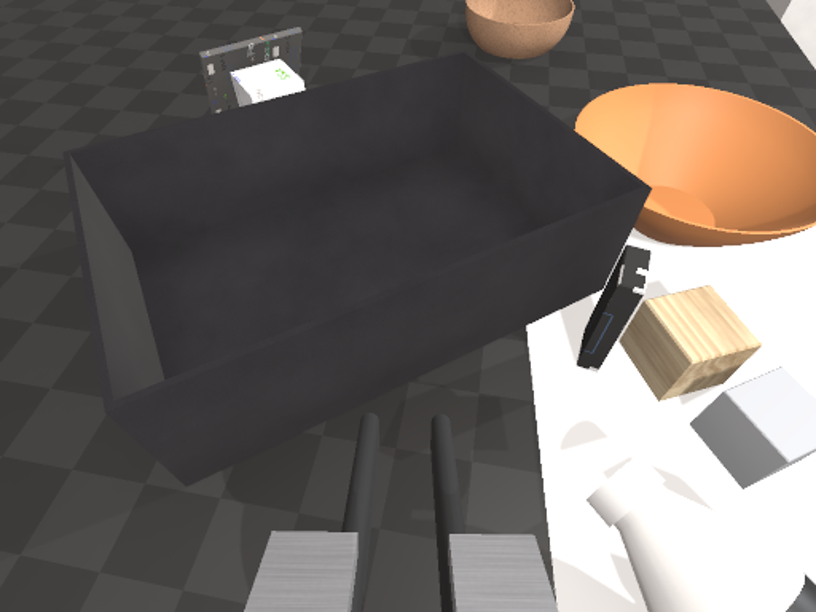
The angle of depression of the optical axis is 52 degrees.
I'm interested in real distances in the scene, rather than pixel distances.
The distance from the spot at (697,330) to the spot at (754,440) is 0.054 m.
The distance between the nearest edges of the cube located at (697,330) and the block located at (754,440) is 0.011 m.
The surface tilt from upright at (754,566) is 84 degrees.
